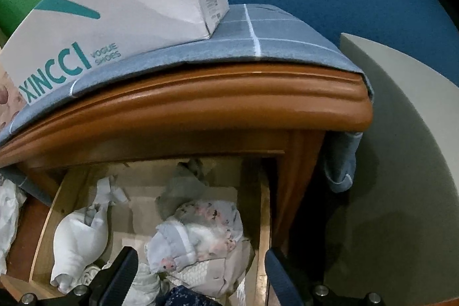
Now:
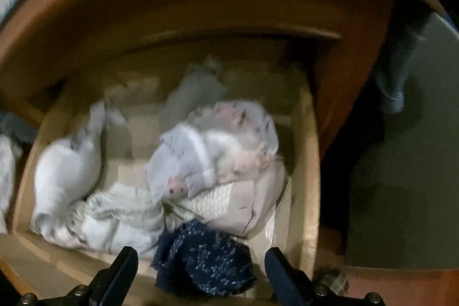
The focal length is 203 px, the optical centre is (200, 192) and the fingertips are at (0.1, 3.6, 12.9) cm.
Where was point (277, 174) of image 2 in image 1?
[244, 251]
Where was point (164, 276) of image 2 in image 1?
out of view
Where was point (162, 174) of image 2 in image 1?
[157, 254]
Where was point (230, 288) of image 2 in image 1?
out of view
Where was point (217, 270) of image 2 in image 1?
out of view
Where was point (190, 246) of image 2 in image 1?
[177, 305]
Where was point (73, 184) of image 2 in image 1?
[88, 252]
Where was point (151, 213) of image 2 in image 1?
[150, 281]
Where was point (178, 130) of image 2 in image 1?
[168, 223]
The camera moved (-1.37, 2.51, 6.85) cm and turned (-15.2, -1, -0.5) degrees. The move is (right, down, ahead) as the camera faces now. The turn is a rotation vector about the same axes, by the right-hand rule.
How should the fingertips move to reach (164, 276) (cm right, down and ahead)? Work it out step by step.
Match in image 1: out of view, so can't triangulate
Depth by eye ≈ 14.5 cm
Right of the camera ≈ -2.8 cm
Down from the camera ≈ 6.4 cm
From the fingertips = (right, down, depth) - fingertips = (-2.8, 6.4, 14.5) - (0.1, 3.6, 12.9) = (-2.9, 2.8, 1.6) cm
Would the fingertips close on that exact spot? no
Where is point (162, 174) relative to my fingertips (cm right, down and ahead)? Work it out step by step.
Match in image 1: (157, 254)
Lens distortion: too large to triangulate
Depth by eye ≈ 16.3 cm
Right of the camera = (x - centre x) · depth / focal length = (162 - 200) · 16.3 / 203 = -3.1 cm
Down from the camera = (y - centre y) · depth / focal length = (174 - 192) · 16.3 / 203 = -1.4 cm
From the fingertips = (right, down, depth) - fingertips = (-3.1, -1.4, 16.3) - (0.1, 3.6, 12.9) = (-3.2, -5.0, 3.4) cm
Would the fingertips close on that exact spot? no
